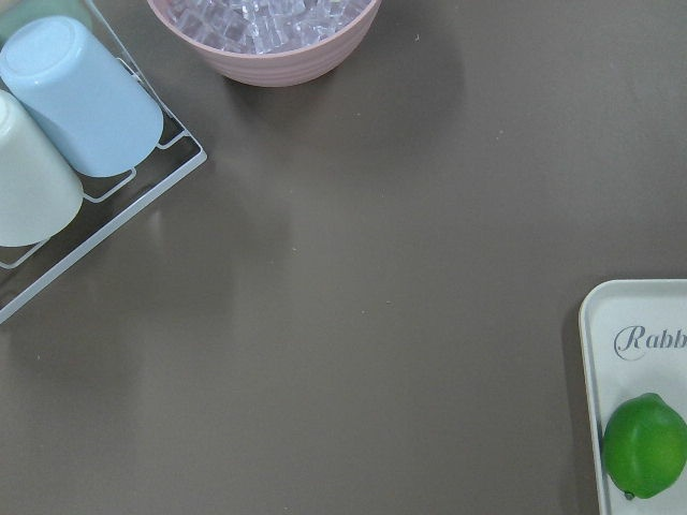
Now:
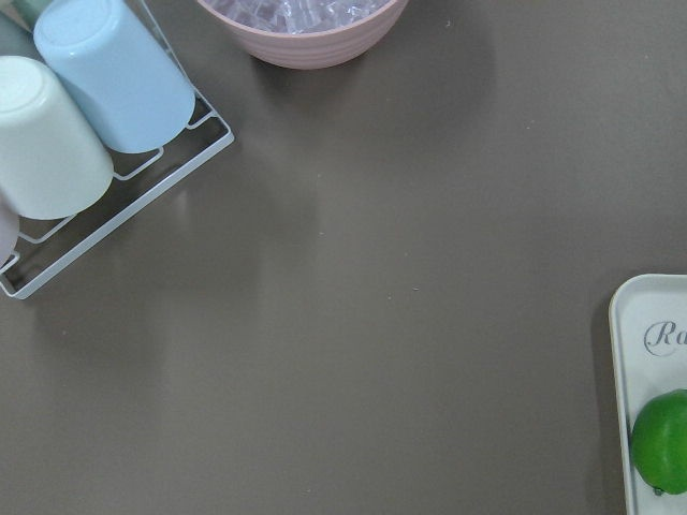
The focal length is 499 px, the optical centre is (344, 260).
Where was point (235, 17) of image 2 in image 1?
[204, 39]
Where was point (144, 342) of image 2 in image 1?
[120, 363]
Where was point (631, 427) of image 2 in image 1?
[602, 433]
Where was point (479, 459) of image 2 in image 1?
[456, 469]
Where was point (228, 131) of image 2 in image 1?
[200, 150]
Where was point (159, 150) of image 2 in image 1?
[131, 171]
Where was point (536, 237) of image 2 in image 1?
[506, 247]
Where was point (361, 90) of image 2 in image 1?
[332, 106]
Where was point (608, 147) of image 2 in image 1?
[574, 156]
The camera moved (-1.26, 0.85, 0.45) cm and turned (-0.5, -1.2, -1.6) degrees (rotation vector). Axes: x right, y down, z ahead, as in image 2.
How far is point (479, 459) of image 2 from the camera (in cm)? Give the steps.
In image 1: (456, 469)
Lens distortion: small
Corrected for the turn = (456, 469) rotated by (0.5, 1.2, 1.6) degrees = (461, 468)
Disparity in x = 461 - 479 = -18 px
Pixels from centre = 461 - 344 = 117 px
Depth = (focal length * move right - pixels from centre * move ahead) / disparity = (499 * (-1.26) - 117 * 0.45) / (-18) = (-628.74 - 52.65) / (-18) = -681.39 / (-18) = 37.9 cm
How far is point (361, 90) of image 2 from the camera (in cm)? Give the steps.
In image 1: (332, 106)
Lens distortion: small
Corrected for the turn = (332, 106) rotated by (0.5, 1.2, 1.6) degrees = (347, 101)
Disparity in x = 347 - 361 = -14 px
Pixels from centre = 347 - 344 = 3 px
Depth = (focal length * move right - pixels from centre * move ahead) / disparity = (499 * (-1.26) - 3 * 0.45) / (-14) = (-628.74 - 1.35) / (-14) = -630.09 / (-14) = 45.0 cm
